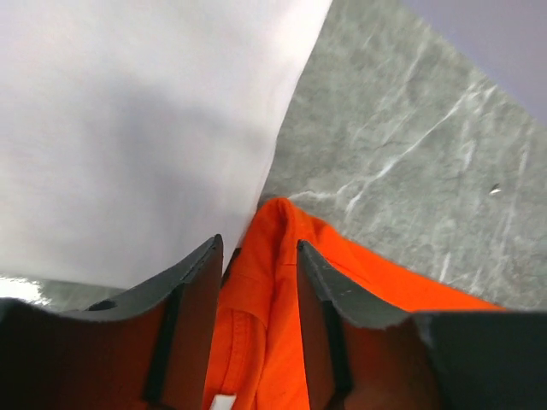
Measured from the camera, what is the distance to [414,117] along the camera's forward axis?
27.3 cm

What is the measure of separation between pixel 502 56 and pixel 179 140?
0.283 meters

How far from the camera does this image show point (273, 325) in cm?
22.1

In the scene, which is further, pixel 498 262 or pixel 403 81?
pixel 498 262

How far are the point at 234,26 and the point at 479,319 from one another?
17.3 centimetres

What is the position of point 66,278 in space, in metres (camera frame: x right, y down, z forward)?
(-0.101, 0.035, 0.163)

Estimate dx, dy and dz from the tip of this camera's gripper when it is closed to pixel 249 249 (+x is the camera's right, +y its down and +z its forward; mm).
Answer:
(-8, 9, 57)

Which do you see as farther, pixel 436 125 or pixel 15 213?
pixel 436 125

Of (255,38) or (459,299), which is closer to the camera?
(255,38)

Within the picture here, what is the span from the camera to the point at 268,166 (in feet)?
0.656

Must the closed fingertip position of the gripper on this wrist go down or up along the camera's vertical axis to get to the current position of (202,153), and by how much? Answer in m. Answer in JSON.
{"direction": "up", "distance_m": 0.046}

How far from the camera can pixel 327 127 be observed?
9.24 inches

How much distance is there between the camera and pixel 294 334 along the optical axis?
9.49 inches

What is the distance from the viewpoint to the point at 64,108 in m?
0.142

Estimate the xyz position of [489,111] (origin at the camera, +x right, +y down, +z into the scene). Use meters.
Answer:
(0.209, -0.092, 0.319)

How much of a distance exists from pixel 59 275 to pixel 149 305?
115 millimetres

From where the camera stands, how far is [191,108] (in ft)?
0.547

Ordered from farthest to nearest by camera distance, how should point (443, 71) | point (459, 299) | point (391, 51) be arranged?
point (459, 299) → point (443, 71) → point (391, 51)

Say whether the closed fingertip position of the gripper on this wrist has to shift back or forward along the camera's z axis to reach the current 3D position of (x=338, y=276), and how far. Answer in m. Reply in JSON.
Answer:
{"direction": "back", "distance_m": 0.048}

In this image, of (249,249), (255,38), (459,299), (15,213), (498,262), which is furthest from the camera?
(498,262)

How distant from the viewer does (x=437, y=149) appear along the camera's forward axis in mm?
293

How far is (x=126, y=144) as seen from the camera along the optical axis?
15.6 centimetres

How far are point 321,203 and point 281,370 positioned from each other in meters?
0.125

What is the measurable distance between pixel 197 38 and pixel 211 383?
0.207 m

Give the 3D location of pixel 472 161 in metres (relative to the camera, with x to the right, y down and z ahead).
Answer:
(0.193, -0.044, 0.319)

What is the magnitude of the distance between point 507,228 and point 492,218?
1.38 inches

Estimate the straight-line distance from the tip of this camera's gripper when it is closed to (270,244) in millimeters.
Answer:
61
